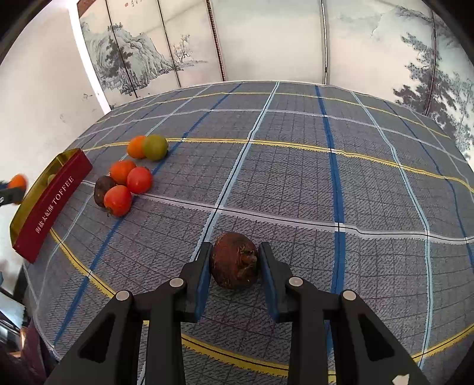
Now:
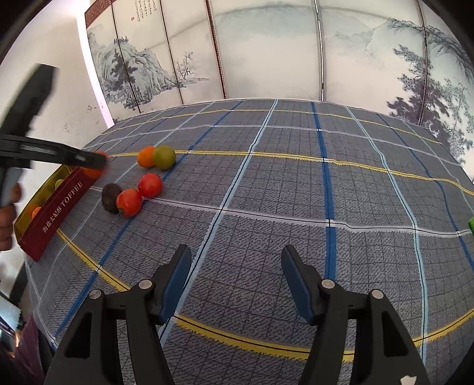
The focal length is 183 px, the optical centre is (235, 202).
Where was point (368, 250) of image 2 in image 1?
[378, 260]
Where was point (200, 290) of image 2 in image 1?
hidden
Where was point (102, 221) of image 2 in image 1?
[92, 220]
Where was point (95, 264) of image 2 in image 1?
[86, 269]
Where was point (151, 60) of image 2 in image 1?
[146, 45]
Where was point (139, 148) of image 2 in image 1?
[130, 136]
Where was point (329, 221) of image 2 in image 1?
[338, 225]
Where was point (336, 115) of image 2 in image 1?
[342, 100]
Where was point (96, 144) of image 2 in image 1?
[90, 134]
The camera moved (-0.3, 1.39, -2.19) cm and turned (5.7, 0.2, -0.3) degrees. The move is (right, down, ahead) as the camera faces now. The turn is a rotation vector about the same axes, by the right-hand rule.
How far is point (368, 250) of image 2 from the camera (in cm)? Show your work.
In image 1: (378, 260)
Lens distortion: too large to triangulate
Estimated depth ≈ 12.1 cm
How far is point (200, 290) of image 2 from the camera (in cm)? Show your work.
In image 1: hidden, so can't triangulate
Estimated depth ≈ 12.4 cm
